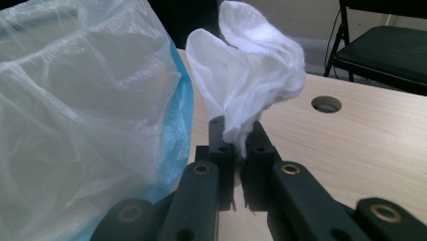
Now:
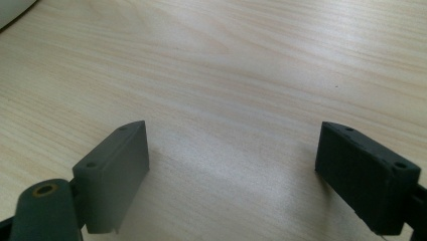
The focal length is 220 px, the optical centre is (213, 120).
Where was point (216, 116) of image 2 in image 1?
out of view
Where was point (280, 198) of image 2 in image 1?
out of view
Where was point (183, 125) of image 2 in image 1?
out of view
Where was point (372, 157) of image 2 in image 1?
on the gripper
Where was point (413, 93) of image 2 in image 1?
out of view
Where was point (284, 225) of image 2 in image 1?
out of view
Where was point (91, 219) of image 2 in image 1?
on the gripper
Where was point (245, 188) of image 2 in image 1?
out of view
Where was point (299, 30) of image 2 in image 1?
out of view
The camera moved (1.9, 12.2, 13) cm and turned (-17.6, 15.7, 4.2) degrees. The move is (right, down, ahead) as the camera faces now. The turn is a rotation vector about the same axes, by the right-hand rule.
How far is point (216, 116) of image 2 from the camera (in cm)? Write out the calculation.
Same point in image 1: out of view, so can't triangulate
Depth ~ 11.8 cm
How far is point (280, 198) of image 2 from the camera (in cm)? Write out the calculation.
Same point in image 1: out of view, so can't triangulate
Depth ~ 9.8 cm
